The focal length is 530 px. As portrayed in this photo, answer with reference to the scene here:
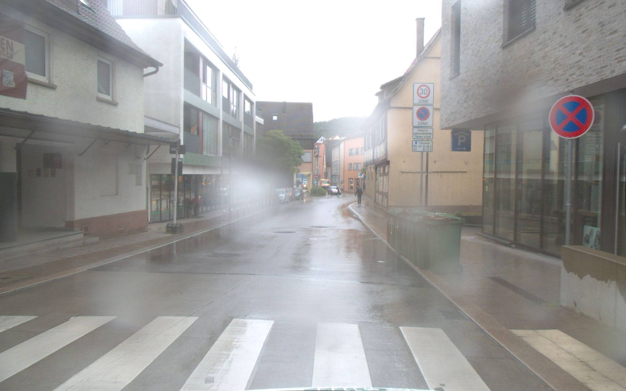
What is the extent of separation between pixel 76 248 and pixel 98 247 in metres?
0.99

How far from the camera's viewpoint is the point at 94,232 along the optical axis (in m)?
15.4

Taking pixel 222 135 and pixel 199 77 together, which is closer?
pixel 199 77

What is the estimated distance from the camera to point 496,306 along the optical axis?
7515 mm

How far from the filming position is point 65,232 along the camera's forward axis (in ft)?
47.2

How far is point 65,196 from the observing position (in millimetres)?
14395

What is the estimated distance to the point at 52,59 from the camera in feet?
44.2

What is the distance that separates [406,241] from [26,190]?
10355 mm

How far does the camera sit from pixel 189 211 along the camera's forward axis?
30.5m

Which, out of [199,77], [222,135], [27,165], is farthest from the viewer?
[222,135]

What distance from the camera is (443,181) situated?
1189 inches

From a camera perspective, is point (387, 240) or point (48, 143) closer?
point (48, 143)

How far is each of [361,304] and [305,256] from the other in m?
5.56

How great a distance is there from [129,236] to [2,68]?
24.1 ft

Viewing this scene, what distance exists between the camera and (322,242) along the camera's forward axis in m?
16.1

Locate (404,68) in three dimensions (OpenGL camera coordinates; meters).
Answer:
(2.46, 3.35, -14.98)

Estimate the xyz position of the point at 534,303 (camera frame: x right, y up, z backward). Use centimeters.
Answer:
(316, -155, -769)

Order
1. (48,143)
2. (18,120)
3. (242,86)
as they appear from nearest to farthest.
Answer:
(18,120)
(48,143)
(242,86)

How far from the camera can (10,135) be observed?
11.8m

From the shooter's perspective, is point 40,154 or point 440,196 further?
point 440,196

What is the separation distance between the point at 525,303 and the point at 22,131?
11.2 metres

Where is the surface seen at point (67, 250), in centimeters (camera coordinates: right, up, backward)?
(-623, -137, -1306)

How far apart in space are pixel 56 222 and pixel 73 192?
90cm
